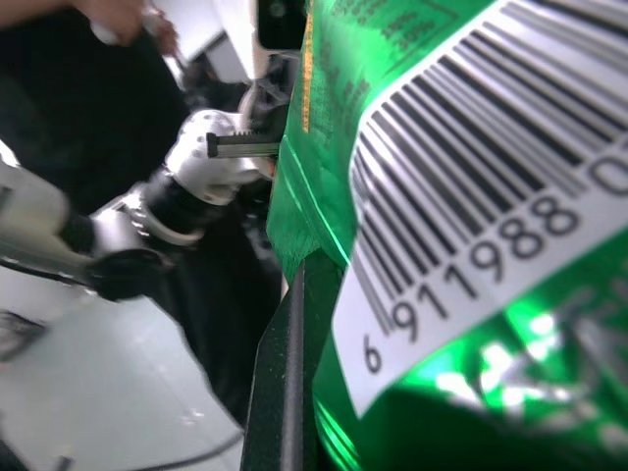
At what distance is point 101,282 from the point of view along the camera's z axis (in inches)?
12.28

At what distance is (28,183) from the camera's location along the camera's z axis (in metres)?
0.266

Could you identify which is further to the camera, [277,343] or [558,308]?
[277,343]

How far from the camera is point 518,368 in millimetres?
42

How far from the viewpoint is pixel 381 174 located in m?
0.062

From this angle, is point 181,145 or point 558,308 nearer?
point 558,308

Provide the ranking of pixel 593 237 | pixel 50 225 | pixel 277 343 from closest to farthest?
pixel 593 237 < pixel 277 343 < pixel 50 225

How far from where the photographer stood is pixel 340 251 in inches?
3.20

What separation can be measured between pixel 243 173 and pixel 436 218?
0.234 meters

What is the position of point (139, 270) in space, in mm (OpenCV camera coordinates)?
(-145, 31, 325)

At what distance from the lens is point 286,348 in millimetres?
68

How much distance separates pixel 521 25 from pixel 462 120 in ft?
0.047

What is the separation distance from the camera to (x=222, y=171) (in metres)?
0.278

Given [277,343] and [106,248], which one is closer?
[277,343]

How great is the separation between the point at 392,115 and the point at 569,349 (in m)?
0.041

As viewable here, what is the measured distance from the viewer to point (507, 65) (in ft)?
0.168

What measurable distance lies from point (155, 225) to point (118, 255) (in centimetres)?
3.8

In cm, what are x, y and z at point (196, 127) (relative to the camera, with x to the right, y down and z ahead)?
(-8.6, -8.0, 28.8)

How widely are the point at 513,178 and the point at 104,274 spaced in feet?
1.071

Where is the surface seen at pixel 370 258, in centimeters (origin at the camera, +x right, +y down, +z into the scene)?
(0.9, 0.4, 6.1)

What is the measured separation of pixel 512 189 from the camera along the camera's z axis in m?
0.046

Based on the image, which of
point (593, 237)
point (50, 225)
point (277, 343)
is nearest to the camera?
point (593, 237)

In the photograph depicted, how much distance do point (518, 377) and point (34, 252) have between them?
0.321 m
